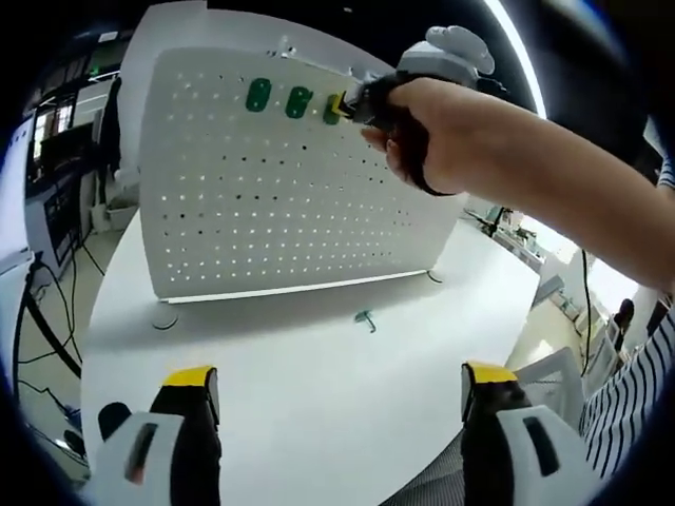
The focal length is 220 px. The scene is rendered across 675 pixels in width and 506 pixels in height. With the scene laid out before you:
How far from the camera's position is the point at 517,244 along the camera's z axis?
2.490m

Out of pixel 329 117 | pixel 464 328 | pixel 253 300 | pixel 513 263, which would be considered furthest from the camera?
pixel 513 263

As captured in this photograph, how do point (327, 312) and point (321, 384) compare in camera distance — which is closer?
point (321, 384)

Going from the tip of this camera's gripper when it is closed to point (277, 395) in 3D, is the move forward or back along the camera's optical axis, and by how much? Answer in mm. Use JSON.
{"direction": "forward", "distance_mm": 114}

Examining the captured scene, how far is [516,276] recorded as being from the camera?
3.284ft

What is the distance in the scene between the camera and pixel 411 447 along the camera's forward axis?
8.19 inches

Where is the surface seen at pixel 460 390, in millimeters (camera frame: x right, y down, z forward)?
(217, 227, 305)

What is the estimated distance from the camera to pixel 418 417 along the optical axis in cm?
25.1

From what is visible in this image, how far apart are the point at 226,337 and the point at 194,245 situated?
14.2cm

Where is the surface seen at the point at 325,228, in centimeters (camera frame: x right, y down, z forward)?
(-2.2, -5.8, 37.1)

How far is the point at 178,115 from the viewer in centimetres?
16.1

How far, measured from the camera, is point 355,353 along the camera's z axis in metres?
0.335

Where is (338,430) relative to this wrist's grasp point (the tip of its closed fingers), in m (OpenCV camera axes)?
(0.002, 0.156, 0.094)

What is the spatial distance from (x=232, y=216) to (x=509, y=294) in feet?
3.303

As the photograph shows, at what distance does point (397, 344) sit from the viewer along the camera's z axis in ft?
1.231

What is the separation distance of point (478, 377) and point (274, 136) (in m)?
0.306

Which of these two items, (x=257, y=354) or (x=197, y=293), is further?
(x=197, y=293)

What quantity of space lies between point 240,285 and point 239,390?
0.178 meters

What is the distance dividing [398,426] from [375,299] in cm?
27.5

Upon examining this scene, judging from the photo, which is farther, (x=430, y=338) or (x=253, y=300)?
(x=430, y=338)

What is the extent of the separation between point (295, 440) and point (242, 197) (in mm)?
311

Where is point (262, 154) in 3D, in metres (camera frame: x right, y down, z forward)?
(-0.097, -0.138, 0.248)

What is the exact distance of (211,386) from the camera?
8.2cm

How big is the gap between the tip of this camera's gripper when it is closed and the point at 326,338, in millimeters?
232

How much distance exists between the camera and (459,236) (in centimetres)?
124.3

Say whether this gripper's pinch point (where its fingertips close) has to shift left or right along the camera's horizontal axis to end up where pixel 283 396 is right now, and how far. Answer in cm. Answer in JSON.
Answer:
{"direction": "left", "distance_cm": 6.7}

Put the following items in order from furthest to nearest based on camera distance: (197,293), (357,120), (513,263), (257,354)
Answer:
(513,263)
(197,293)
(257,354)
(357,120)
